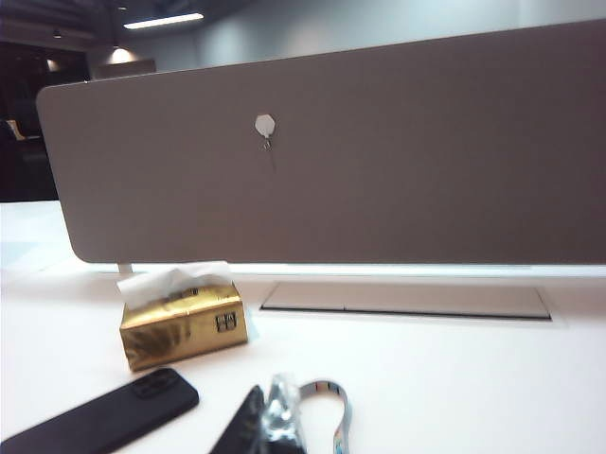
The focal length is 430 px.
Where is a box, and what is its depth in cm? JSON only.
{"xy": [199, 321], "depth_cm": 49.4}
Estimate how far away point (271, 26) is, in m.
4.166
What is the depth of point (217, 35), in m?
4.369
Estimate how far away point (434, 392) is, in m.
0.406
